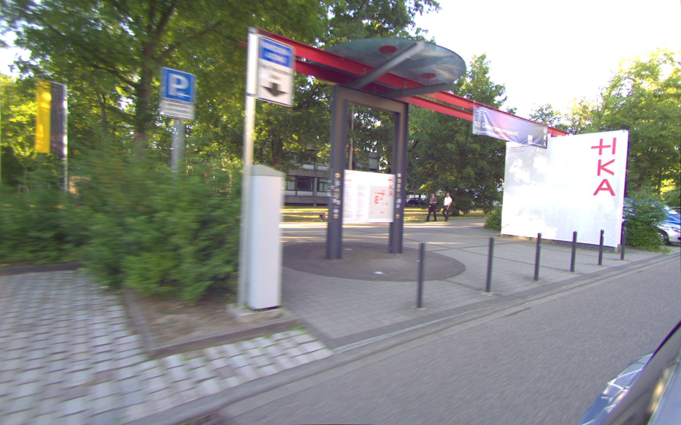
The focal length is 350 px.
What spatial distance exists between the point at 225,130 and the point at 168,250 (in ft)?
49.3

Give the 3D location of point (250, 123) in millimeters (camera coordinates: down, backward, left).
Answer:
(-972, -4182, 1016)

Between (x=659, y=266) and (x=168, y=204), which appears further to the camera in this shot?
(x=659, y=266)

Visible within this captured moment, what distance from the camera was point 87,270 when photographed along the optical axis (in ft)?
15.9

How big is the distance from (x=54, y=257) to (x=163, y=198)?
3238mm

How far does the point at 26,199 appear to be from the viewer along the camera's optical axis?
6194 mm

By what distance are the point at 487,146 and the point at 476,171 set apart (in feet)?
6.15

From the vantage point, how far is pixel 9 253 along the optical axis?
5.78m

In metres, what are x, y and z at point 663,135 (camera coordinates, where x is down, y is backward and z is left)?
(-4.47, -22.49, -20.91)

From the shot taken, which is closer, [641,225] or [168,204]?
[168,204]

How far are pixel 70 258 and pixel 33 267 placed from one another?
0.51 m

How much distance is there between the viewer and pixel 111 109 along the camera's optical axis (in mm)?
7850

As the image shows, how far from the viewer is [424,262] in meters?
8.06

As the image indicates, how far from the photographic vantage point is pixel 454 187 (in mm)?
29194

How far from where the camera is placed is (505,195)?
48.7 ft

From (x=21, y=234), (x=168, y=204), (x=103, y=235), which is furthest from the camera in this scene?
(x=21, y=234)

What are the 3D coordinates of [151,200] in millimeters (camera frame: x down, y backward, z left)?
(-105, -4638, 2434)

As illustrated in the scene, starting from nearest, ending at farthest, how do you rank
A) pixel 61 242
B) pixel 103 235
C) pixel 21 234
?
pixel 103 235 < pixel 21 234 < pixel 61 242

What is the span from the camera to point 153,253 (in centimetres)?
440

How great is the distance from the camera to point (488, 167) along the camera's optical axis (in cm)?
2627

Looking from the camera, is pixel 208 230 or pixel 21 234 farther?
pixel 21 234

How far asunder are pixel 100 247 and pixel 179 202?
5.07 feet

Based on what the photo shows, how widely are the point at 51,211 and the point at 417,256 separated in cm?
757
